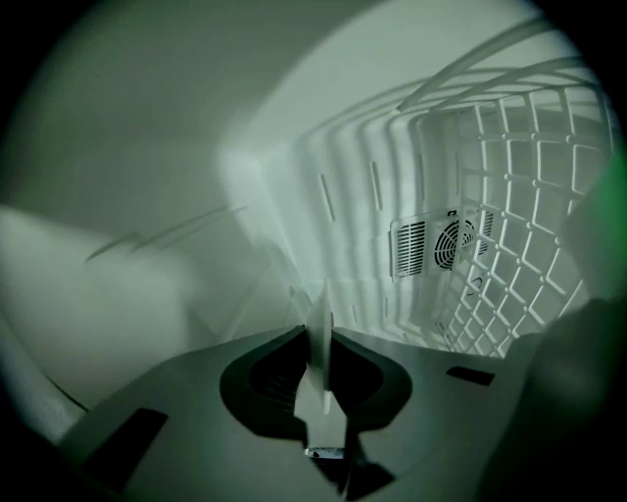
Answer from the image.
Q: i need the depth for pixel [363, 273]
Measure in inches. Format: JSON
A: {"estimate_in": 8.0}
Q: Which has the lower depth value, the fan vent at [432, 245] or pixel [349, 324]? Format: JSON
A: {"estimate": "fan vent at [432, 245]"}
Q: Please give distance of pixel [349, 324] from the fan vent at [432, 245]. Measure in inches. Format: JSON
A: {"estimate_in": 7.9}
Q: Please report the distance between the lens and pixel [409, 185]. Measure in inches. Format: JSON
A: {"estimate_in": 5.5}
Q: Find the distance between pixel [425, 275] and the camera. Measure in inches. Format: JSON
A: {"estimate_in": 7.7}
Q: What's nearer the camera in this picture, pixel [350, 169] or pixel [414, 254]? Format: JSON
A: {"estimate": "pixel [350, 169]"}
